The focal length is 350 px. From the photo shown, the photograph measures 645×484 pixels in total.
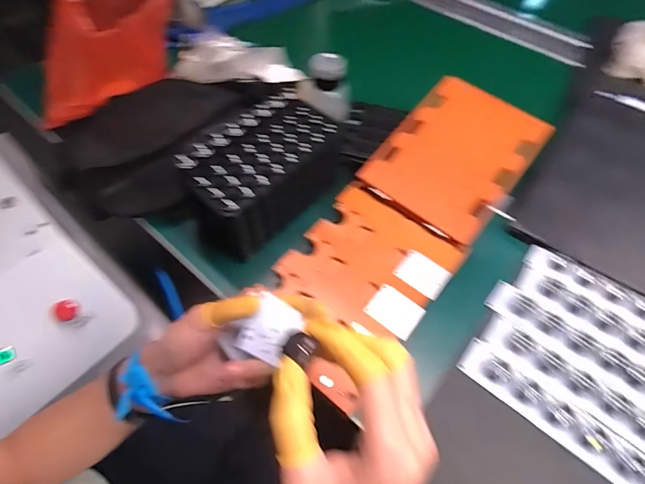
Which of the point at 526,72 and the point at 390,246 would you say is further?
the point at 526,72

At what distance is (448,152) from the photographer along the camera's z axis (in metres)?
0.470

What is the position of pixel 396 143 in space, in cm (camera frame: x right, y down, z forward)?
(10.3, -13.6, 47.9)

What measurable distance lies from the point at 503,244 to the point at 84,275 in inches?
22.96

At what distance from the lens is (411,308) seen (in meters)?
0.386

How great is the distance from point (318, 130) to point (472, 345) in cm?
31.6

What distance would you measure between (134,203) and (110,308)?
17.0 cm

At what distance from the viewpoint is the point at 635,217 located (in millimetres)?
481

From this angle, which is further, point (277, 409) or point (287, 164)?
point (287, 164)

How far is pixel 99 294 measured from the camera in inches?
19.72

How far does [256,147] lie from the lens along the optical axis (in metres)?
0.411

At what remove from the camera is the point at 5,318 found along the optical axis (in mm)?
448

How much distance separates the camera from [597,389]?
35.8 cm

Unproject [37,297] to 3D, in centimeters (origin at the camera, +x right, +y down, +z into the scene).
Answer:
(-38.4, 7.5, 46.1)

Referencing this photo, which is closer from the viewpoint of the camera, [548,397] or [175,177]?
[548,397]

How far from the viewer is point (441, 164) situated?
0.464 metres

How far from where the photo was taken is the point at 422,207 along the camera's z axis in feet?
1.467

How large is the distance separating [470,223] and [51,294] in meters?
0.564

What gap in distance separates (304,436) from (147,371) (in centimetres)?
18.6

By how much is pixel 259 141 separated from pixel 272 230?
112 millimetres

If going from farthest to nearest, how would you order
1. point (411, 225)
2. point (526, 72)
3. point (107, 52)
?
point (526, 72) > point (107, 52) > point (411, 225)

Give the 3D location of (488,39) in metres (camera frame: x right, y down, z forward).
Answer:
(0.374, -0.453, 0.783)

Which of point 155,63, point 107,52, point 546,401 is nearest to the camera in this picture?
point 546,401
